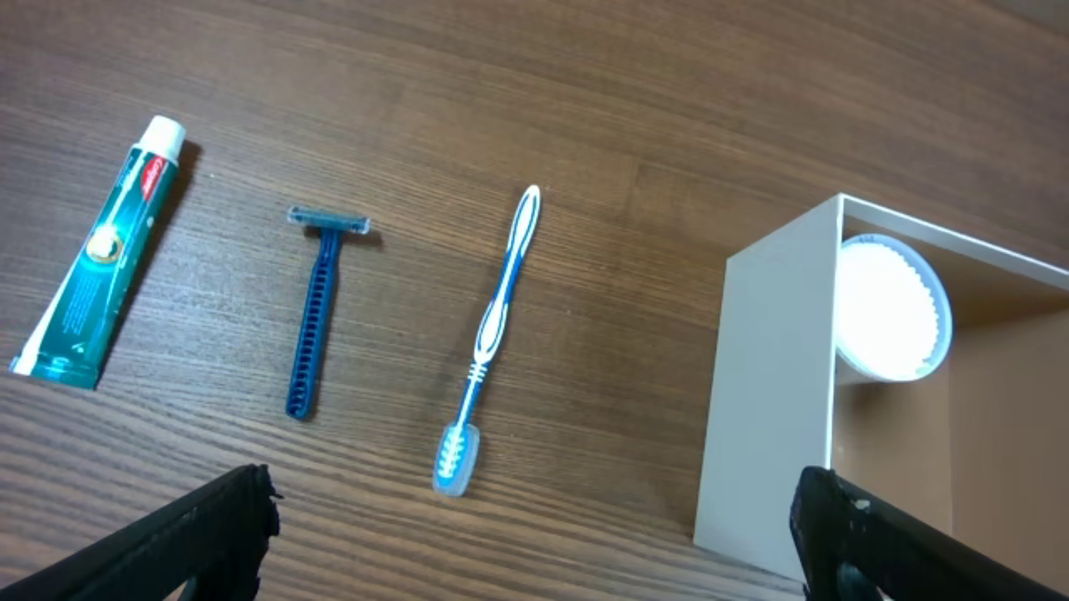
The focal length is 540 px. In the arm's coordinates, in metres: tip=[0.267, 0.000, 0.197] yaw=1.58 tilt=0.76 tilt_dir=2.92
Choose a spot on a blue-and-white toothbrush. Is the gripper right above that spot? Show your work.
Blue-and-white toothbrush: pixel (458, 448)
Spot straight below the gripper: (452, 469)
Offset right in the image ~ 0.002 m
Offset up in the image ~ 0.010 m
Image right, in the arm's axes = (cos(yaw), sin(yaw)) = (cos(1.58), sin(1.58)) = (-0.009, 1.000)
Image up, in the arm's axes = (-sin(yaw), cos(yaw)) = (-1.000, -0.009)
Move = offset right * image right + offset up * image up = 0.002 * (-0.009, 1.000) + 0.010 * (-1.000, -0.009) = (-0.010, 0.002) m
Target = tip + move = (0.267, 0.000) + (-0.010, 0.002) = (0.257, 0.002) m
Length of the move = sqrt((-0.010)**2 + 0.002**2) = 0.010 m
Lined up (within 0.02 m)? 0.010 < 0.02, so yes
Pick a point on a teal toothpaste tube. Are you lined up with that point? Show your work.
Teal toothpaste tube: pixel (64, 349)
Spot straight below the gripper: (452, 469)
Offset right in the image ~ -0.190 m
Offset up in the image ~ 0.053 m
Image right, in the arm's axes = (cos(yaw), sin(yaw)) = (cos(1.58), sin(1.58)) = (-0.009, 1.000)
Image up, in the arm's axes = (-sin(yaw), cos(yaw)) = (-1.000, -0.009)
Move = offset right * image right + offset up * image up = -0.190 * (-0.009, 1.000) + 0.053 * (-1.000, -0.009) = (-0.051, -0.190) m
Target = tip + move = (0.267, 0.000) + (-0.051, -0.190) = (0.216, -0.190) m
Length of the move = sqrt((-0.051)**2 + (-0.190)**2) = 0.197 m
Lined up (within 0.02 m)? 0.197 >= 0.02, so no
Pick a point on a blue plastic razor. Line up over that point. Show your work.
Blue plastic razor: pixel (336, 224)
Spot straight below the gripper: (452, 469)
Offset right in the image ~ -0.070 m
Offset up in the image ~ 0.128 m
Image right, in the arm's axes = (cos(yaw), sin(yaw)) = (cos(1.58), sin(1.58)) = (-0.009, 1.000)
Image up, in the arm's axes = (-sin(yaw), cos(yaw)) = (-1.000, -0.009)
Move = offset right * image right + offset up * image up = -0.070 * (-0.009, 1.000) + 0.128 * (-1.000, -0.009) = (-0.127, -0.071) m
Target = tip + move = (0.267, 0.000) + (-0.127, -0.071) = (0.140, -0.071) m
Length of the move = sqrt((-0.127)**2 + (-0.071)**2) = 0.145 m
Lined up already (within 0.02 m)? 0.145 >= 0.02, so no
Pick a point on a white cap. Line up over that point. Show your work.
White cap: pixel (164, 132)
Spot straight below the gripper: (452, 469)
Offset right in the image ~ -0.161 m
Offset up in the image ~ 0.168 m
Image right, in the arm's axes = (cos(yaw), sin(yaw)) = (cos(1.58), sin(1.58)) = (-0.009, 1.000)
Image up, in the arm's axes = (-sin(yaw), cos(yaw)) = (-1.000, -0.009)
Move = offset right * image right + offset up * image up = -0.161 * (-0.009, 1.000) + 0.168 * (-1.000, -0.009) = (-0.167, -0.163) m
Target = tip + move = (0.267, 0.000) + (-0.167, -0.163) = (0.100, -0.163) m
Length of the move = sqrt((-0.167)**2 + (-0.163)**2) = 0.233 m
Lined up already (within 0.02 m)? 0.233 >= 0.02, so no
